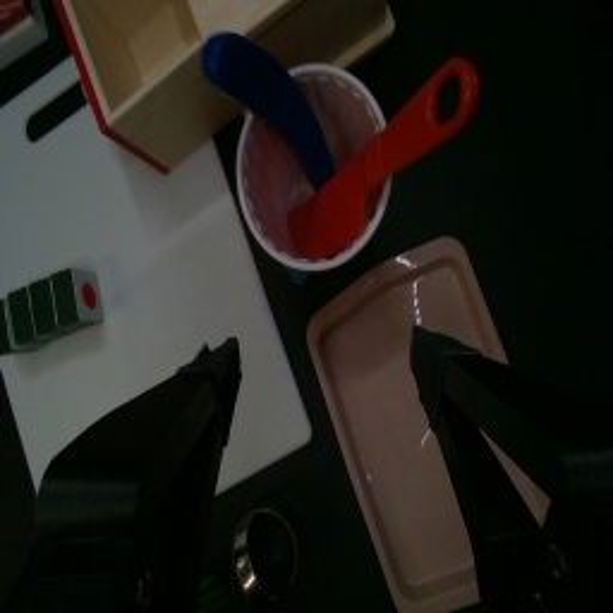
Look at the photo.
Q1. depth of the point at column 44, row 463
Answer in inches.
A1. About 14.0in.

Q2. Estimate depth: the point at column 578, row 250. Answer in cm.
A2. About 31.2cm.

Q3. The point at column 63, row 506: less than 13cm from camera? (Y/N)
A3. Y.

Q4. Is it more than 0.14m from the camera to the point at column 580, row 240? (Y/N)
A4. Y.

